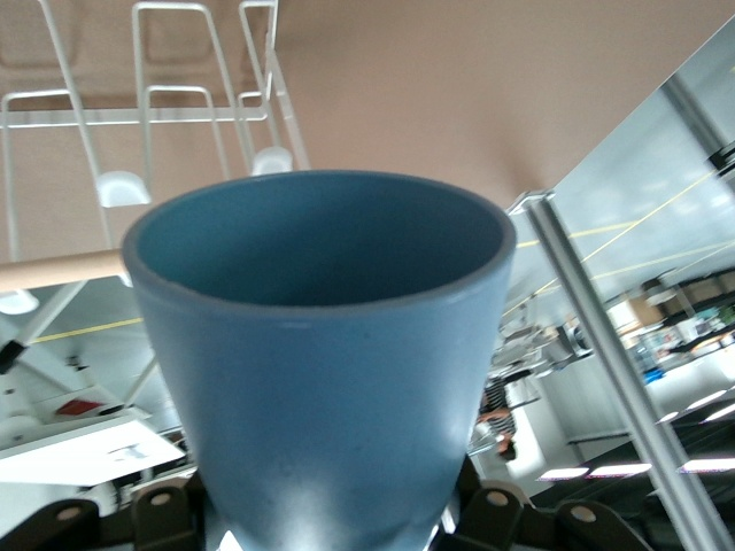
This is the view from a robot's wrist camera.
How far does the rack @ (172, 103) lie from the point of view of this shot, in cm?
It's 35.9 centimetres away.

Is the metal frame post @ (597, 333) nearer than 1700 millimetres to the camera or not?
yes

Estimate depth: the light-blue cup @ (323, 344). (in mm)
It's 67 millimetres away.

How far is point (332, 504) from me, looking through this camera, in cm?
Roughly 8.7 centimetres from the viewpoint.

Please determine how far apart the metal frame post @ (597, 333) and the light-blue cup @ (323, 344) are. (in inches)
roughly 31.6 inches

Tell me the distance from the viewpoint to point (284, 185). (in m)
The depth is 0.117 metres.

